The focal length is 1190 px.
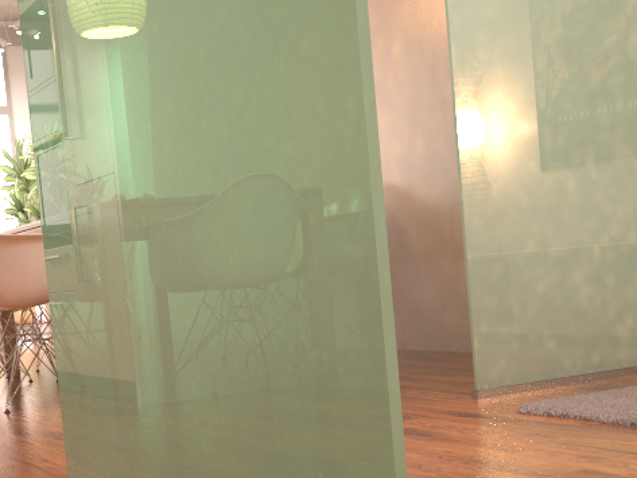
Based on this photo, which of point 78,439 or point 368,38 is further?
point 78,439

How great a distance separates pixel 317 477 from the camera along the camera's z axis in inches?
56.3

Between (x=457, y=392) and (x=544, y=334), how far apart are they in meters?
0.35

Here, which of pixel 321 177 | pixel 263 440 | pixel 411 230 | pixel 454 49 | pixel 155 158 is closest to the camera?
pixel 321 177

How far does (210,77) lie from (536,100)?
259cm

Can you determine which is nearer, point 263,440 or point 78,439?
point 263,440

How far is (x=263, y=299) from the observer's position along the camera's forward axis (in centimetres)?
153

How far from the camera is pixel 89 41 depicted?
6.73 ft

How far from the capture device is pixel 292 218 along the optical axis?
1438 mm

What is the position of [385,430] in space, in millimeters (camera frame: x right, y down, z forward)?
(73, 207, 1283)

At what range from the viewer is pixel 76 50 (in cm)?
212

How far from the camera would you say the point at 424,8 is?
577 centimetres

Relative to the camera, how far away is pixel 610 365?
13.6 ft

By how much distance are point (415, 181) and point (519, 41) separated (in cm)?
195

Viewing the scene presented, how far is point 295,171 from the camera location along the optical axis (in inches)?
56.1

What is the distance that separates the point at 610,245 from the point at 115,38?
2615mm

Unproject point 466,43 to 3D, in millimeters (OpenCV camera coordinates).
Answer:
(466, -614, 3929)

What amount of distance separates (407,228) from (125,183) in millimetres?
4137

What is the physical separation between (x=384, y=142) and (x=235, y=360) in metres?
4.60

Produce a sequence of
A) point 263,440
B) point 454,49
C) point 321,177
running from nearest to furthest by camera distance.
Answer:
point 321,177, point 263,440, point 454,49

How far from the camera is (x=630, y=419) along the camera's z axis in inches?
122

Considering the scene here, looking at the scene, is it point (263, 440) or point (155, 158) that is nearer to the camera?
point (263, 440)

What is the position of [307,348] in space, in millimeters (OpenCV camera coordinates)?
(-13, 131, 1430)
